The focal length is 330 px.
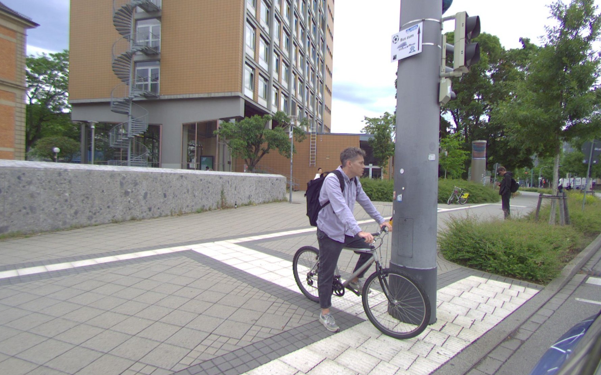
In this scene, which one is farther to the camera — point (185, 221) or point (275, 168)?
point (275, 168)

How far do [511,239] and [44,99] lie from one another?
57.9 m

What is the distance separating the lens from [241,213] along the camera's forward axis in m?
10.9

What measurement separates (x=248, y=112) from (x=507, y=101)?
26.2 meters

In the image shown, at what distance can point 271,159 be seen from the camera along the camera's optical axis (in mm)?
30362

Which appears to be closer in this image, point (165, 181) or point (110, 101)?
point (165, 181)

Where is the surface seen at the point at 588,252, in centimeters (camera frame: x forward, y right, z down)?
(708, 593, 130)

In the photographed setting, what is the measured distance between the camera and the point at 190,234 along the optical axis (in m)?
7.11

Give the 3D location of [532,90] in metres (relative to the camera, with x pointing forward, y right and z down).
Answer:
(10.56, 7.22, -2.93)

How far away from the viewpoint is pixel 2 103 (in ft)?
68.7

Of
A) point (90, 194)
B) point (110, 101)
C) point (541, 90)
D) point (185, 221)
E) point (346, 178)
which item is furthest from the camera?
point (110, 101)

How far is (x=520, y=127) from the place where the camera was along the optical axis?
10.1 meters

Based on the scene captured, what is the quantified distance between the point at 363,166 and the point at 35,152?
3819cm

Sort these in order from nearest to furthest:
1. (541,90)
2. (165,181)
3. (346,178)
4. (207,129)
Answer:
(346,178) → (165,181) → (541,90) → (207,129)

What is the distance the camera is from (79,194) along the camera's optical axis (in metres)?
7.43

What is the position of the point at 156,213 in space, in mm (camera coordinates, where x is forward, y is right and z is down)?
(9500, -4123, 730)

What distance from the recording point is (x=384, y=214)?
353 centimetres

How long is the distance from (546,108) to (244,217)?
9308 millimetres

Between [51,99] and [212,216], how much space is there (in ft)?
172

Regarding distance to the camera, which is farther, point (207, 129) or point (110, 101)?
point (207, 129)

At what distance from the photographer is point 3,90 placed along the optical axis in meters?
20.9

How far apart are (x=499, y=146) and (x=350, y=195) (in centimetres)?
3876

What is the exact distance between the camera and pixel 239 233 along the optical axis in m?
7.64
